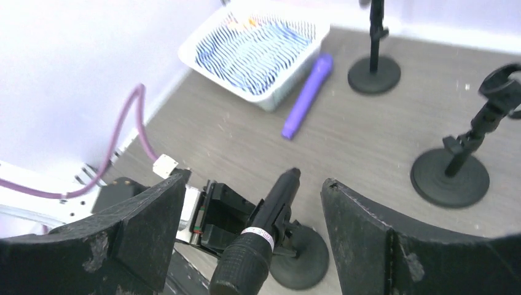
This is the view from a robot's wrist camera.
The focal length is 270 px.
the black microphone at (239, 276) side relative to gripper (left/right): left
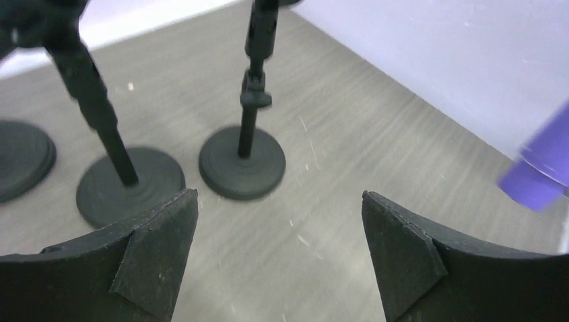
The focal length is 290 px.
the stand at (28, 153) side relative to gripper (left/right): left
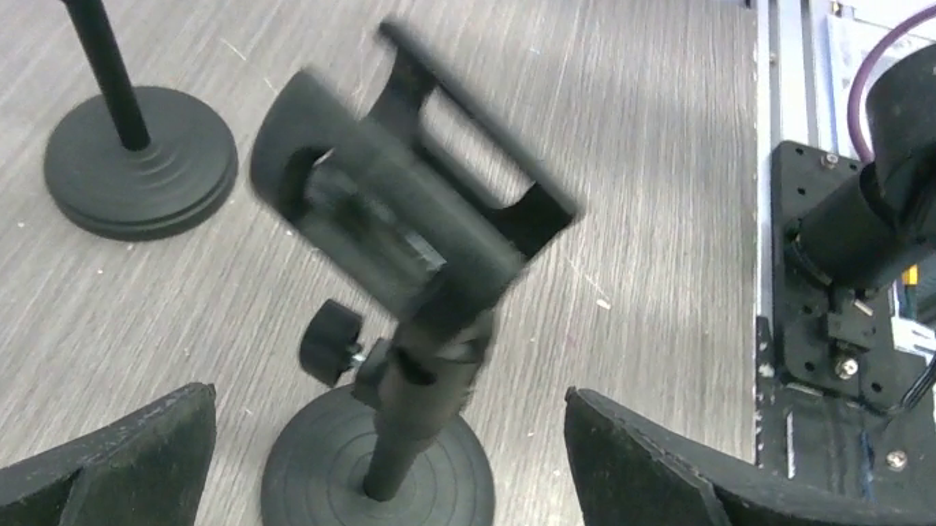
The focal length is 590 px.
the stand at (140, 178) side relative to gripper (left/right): left
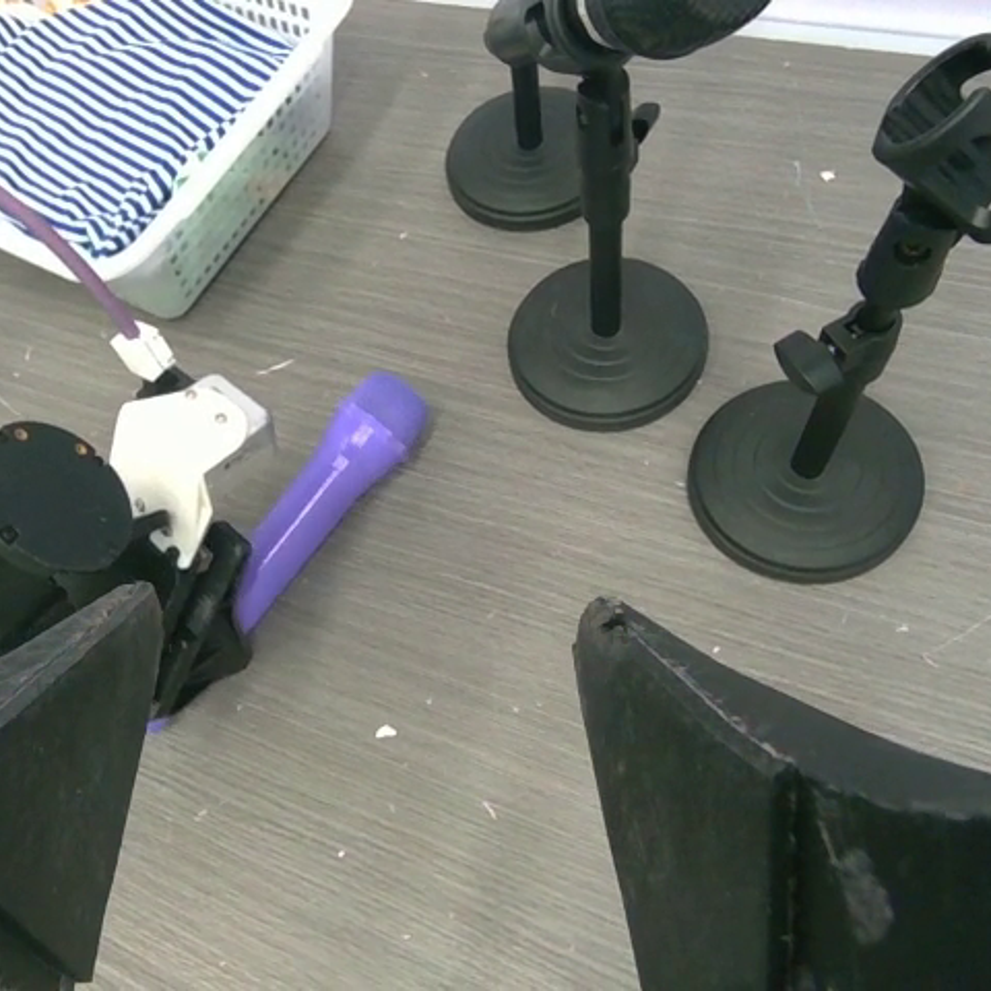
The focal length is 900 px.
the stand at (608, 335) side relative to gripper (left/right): right
